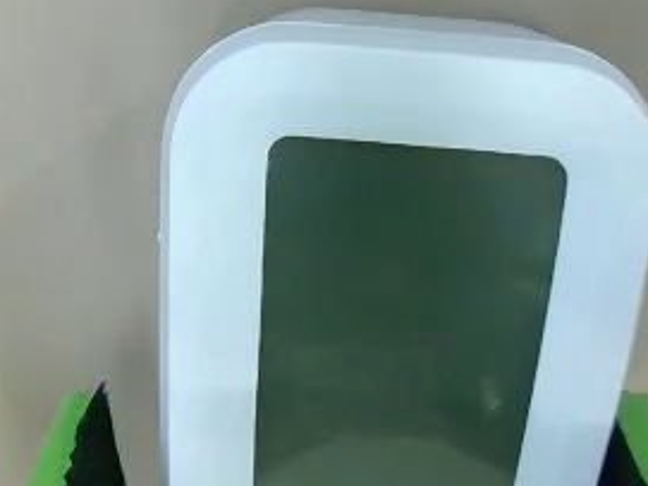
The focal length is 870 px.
Prompt: Give me the depth of pixel <130, 173>.
Response: around 0.165 m

Prompt: Give me the depth of pixel <209, 393>.
Response: around 0.128 m

Prompt: Give me the depth of pixel <410, 281>.
Response: around 0.119 m

Prompt: Give me the depth of pixel <500, 396>.
Response: around 0.125 m

Prompt: Give me the depth of pixel <503, 283>.
Response: around 0.119 m

